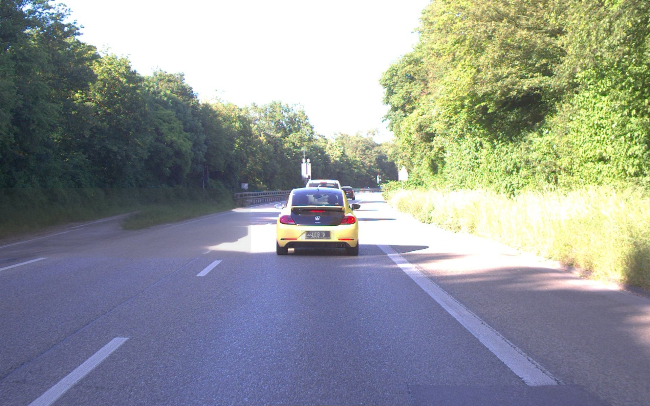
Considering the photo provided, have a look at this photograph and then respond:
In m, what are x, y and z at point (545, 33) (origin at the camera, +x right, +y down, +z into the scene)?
(7.28, -5.37, 37.94)

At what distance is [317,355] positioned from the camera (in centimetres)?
1029

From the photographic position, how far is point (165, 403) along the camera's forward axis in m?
8.04

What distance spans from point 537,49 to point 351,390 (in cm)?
3363

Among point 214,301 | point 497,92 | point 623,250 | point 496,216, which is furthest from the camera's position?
point 497,92

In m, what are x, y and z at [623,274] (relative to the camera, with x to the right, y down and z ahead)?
(4.81, 1.20, 18.60)

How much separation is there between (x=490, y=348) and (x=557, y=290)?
6.48m

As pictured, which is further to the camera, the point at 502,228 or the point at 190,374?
the point at 502,228

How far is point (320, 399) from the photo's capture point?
27.0 ft

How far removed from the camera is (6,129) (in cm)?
7313

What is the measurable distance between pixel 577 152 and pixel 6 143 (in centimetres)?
4790

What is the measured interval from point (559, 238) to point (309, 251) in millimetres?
5468

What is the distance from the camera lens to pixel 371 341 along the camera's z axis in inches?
445

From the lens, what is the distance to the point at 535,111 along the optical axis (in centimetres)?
4622

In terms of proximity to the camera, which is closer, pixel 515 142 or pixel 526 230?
pixel 526 230

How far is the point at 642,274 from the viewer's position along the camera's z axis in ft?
57.9

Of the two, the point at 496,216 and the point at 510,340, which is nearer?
the point at 510,340

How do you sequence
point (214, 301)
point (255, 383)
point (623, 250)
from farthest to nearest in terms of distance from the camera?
point (623, 250) > point (214, 301) > point (255, 383)

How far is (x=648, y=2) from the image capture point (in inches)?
888

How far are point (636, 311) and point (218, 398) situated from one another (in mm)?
7627

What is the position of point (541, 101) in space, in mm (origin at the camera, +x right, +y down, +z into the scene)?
(9402, -4172, 49819)

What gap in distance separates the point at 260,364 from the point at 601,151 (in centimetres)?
2655

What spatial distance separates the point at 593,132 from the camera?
3586 centimetres
